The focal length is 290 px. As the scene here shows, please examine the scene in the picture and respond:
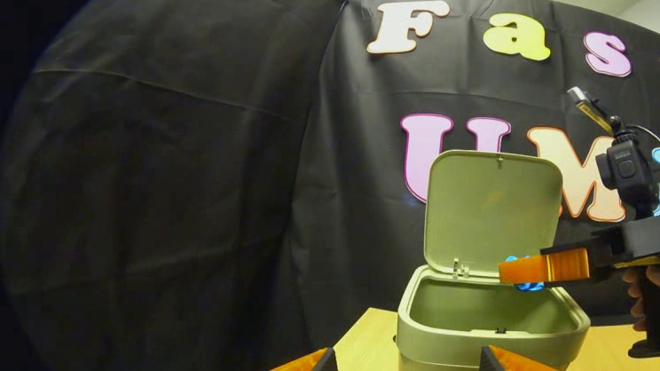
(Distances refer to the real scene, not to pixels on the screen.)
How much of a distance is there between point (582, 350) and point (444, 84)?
0.891 m

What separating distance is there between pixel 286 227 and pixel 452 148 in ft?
1.792

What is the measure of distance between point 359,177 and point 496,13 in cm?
80.7

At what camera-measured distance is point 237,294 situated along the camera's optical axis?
636 millimetres

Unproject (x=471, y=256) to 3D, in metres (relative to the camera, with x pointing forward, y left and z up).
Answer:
(0.330, -0.188, -0.108)

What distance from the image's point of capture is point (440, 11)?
753 millimetres

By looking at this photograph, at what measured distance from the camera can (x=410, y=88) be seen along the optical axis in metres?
0.768

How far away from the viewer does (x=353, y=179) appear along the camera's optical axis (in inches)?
33.44

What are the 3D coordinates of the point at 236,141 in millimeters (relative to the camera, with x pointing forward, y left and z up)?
(627, 224, 118)

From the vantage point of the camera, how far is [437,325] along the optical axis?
0.352 metres

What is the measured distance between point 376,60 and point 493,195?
2.324 ft

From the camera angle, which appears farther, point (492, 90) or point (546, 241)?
point (492, 90)

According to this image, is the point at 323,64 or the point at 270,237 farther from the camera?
the point at 323,64

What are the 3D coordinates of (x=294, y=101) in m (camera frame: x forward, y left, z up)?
(0.802, 0.119, 0.281)

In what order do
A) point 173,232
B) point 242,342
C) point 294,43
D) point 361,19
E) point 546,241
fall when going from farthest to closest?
point 361,19
point 294,43
point 242,342
point 173,232
point 546,241

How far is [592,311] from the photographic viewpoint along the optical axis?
0.477m

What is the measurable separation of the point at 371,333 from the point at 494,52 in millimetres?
966

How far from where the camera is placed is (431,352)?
0.614 feet

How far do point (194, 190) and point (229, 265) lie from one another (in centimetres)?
22.2

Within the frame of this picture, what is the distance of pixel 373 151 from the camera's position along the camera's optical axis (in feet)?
2.681

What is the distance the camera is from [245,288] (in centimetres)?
66.6

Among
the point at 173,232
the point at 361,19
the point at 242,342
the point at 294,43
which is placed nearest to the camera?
the point at 173,232

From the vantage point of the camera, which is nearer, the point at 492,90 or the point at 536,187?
the point at 536,187
